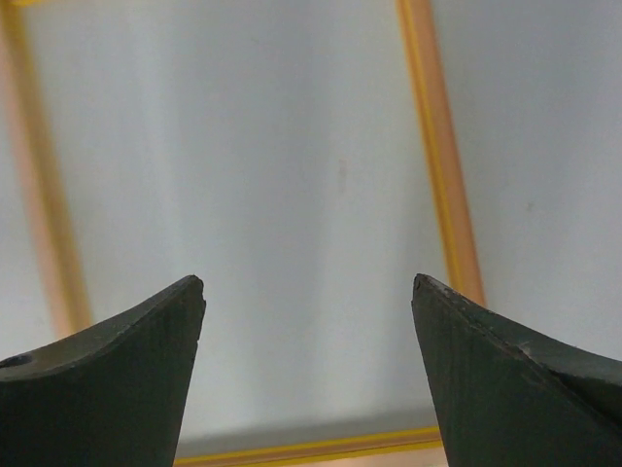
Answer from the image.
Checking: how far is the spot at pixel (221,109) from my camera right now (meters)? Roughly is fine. 0.33m
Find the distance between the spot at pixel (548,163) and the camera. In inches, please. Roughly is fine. 12in
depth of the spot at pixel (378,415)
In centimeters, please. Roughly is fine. 33cm
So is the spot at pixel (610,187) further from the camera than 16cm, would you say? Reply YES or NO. YES
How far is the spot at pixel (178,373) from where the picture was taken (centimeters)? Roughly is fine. 12cm
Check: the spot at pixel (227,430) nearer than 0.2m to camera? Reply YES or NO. NO
